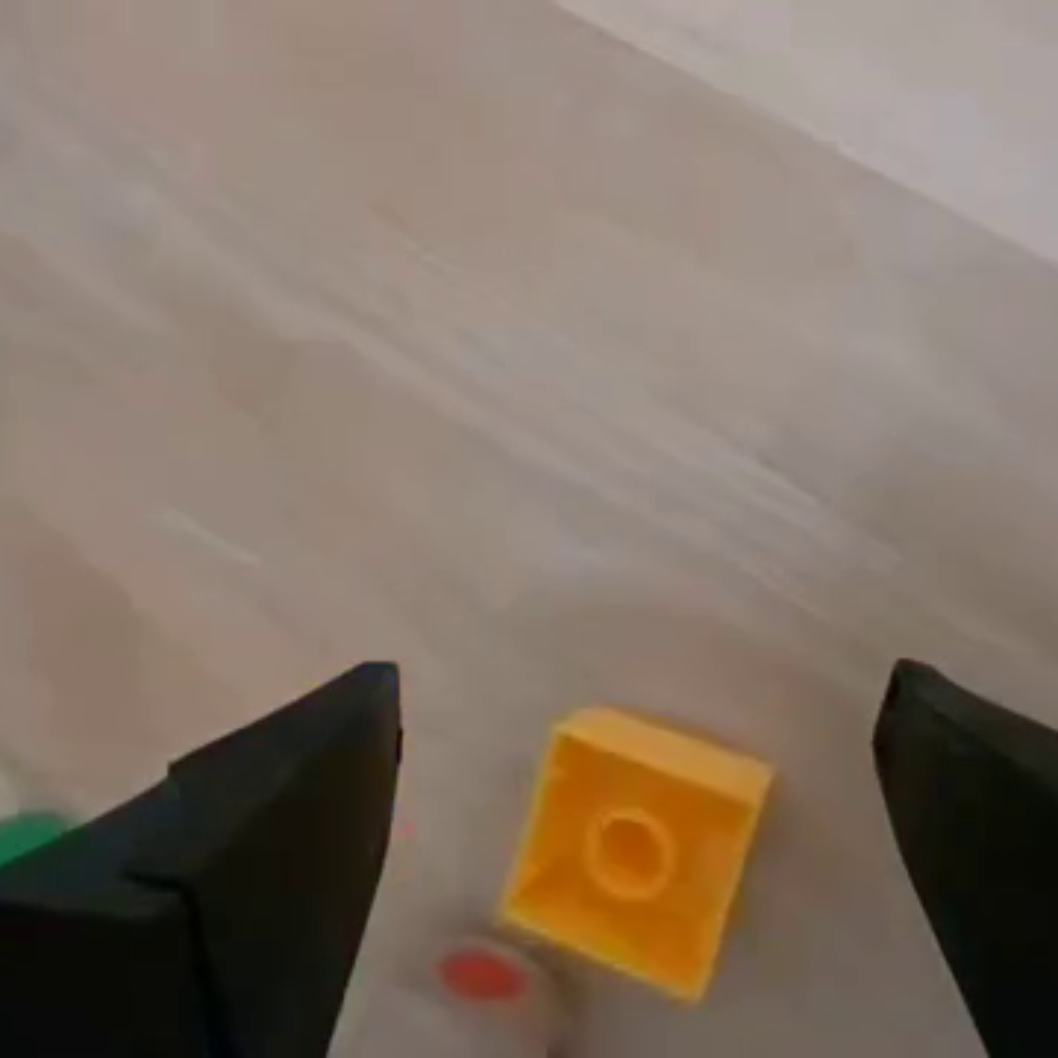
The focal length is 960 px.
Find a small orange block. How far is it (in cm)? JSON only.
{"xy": [639, 847], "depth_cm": 14.3}
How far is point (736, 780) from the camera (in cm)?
14.4
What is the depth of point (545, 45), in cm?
16.8
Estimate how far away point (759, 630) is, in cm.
15.5
